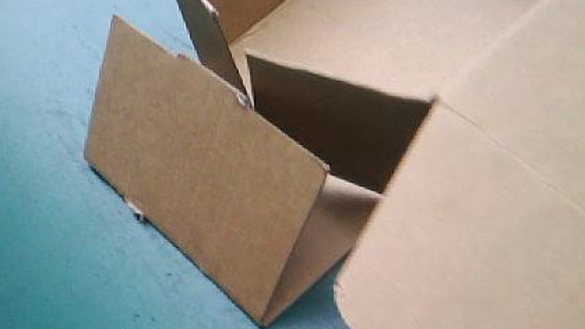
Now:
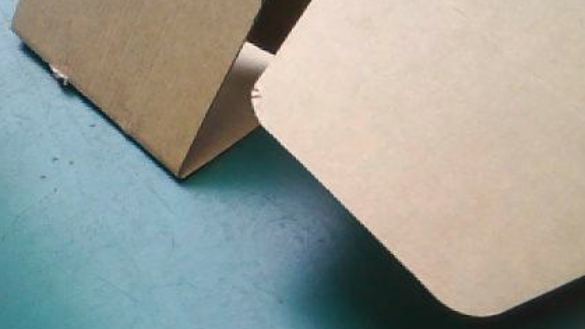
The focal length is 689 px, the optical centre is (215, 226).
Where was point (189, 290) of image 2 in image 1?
out of view
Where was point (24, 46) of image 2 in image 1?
[99, 176]
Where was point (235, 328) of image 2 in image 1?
out of view
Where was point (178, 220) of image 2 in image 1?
out of view
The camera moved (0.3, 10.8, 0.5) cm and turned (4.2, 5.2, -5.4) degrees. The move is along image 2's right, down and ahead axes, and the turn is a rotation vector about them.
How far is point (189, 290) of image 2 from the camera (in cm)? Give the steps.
Same point in image 1: out of view, so can't triangulate
Depth by eye ≈ 31.8 cm
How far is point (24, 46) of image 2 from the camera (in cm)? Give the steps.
Same point in image 1: (99, 176)
Lens distortion: small
Without the rotation = (99, 176) rotated by (-4.2, -5.2, 5.4) degrees = (37, 212)
Shift in y = 212 - 46 = 166 px
Pixels from centre = 212 - 226 = -14 px
Depth = (focal length × move down - pixels from centre × move ahead) / shift = (689 × 10.8 - (-14) × 0.5) / 166 = (7441.2 - (-7)) / 166 = 7448.2 / 166 = 44.9 cm
